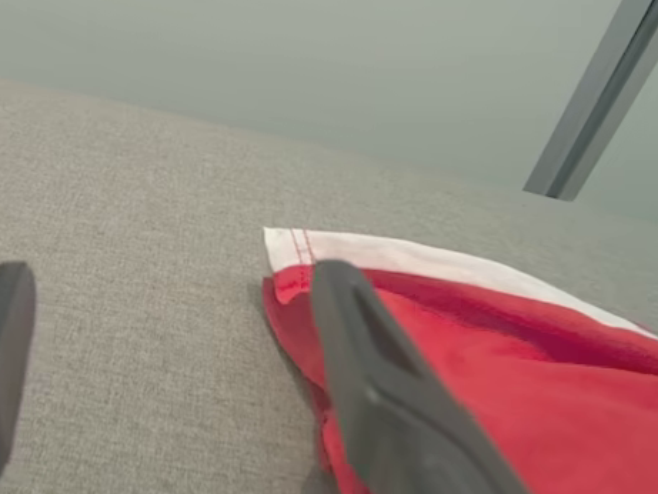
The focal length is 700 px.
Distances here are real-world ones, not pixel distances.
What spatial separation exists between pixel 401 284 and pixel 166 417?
0.342 ft

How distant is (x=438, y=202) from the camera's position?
0.442 meters

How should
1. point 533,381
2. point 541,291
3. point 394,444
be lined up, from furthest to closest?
point 541,291, point 533,381, point 394,444

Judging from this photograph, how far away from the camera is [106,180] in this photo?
0.352m

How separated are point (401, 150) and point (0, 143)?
0.510m

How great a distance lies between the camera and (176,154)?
1.322 ft

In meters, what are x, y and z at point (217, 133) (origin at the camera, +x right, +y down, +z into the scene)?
(-0.072, -0.074, 0.451)

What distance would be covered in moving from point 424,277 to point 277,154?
0.614 feet

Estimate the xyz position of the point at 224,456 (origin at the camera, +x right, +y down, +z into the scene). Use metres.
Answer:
(-0.034, 0.067, 0.226)

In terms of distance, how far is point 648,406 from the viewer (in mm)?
258

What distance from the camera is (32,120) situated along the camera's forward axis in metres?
0.399

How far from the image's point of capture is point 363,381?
0.083m

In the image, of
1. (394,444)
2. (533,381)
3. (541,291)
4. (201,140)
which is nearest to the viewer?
(394,444)

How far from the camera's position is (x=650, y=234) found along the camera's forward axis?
1.610 feet

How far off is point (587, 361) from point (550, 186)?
59.9 cm

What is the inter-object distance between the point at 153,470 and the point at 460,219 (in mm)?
266

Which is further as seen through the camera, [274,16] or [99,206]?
[274,16]

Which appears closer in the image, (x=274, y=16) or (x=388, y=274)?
(x=388, y=274)

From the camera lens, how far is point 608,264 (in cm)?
42.7

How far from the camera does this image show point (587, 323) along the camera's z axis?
11.17 inches

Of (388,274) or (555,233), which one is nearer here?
(388,274)

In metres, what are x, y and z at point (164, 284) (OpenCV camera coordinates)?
(-0.068, 0.016, 0.289)

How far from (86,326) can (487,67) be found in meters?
0.602
